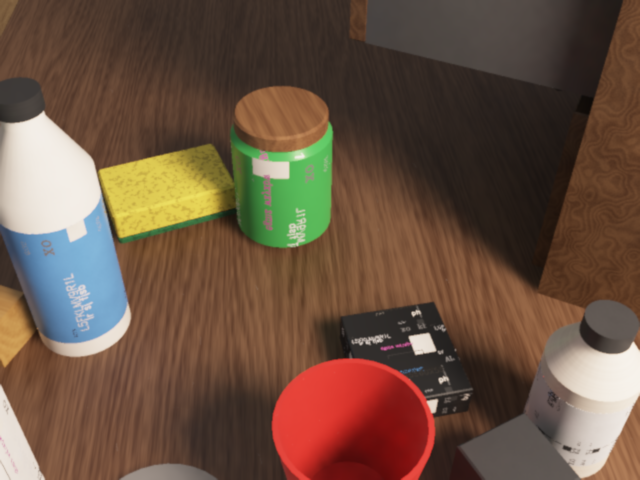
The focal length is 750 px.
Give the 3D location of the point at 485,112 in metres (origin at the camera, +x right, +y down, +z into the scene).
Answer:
(0.177, -0.136, 0.802)

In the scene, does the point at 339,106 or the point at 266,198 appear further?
the point at 339,106

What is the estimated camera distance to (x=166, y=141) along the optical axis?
0.76 m

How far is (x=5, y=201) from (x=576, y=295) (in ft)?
1.38

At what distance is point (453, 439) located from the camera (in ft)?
1.67

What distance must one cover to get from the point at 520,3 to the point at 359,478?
32.4 cm

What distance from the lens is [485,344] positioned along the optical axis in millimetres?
569

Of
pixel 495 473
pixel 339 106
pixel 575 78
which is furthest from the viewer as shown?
pixel 339 106

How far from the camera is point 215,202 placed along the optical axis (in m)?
0.66

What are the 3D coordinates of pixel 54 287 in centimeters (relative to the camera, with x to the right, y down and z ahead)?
(-17.9, 3.2, 50.8)

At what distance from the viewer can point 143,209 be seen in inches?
24.94

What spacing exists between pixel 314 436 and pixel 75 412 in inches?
6.91

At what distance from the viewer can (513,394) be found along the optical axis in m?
0.54

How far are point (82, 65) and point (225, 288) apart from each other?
405 mm

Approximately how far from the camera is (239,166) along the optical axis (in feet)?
1.97

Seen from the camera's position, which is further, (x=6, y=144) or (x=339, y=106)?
(x=339, y=106)

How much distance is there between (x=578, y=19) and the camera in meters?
0.48
